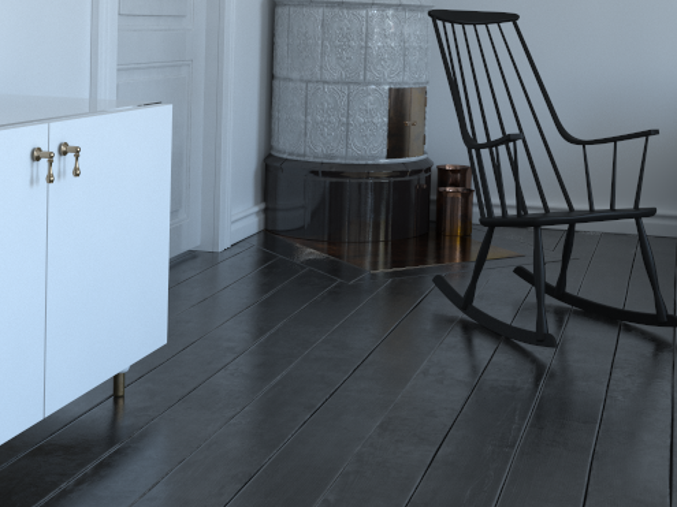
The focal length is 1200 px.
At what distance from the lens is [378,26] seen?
5067 millimetres

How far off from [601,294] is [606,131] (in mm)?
1395

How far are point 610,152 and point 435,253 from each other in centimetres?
110

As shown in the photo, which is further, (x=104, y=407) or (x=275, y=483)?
(x=104, y=407)

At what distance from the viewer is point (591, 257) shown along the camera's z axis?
4992 mm

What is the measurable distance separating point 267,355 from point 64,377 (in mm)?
907

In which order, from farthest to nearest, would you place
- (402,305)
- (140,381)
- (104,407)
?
(402,305)
(140,381)
(104,407)

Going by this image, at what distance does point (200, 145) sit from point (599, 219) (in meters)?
1.86

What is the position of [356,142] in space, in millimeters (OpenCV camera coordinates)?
(75, -472, 5150)

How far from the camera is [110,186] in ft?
9.18

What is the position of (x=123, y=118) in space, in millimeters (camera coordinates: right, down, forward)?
(-490, -314, 2826)

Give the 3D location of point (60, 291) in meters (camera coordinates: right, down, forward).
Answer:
(-0.57, 0.07, 2.64)

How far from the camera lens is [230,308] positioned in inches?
160

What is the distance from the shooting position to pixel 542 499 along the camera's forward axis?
8.26 ft

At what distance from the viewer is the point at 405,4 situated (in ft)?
16.7

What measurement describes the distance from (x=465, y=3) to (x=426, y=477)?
11.1 ft

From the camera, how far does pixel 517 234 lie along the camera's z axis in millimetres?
5486

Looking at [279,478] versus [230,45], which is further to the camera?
[230,45]

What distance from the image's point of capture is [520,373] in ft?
11.0

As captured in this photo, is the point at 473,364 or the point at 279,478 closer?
the point at 279,478

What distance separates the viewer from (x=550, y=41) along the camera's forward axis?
548 centimetres

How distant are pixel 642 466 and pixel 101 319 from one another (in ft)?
4.11

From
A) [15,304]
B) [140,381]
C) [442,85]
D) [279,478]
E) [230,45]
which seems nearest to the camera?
[15,304]
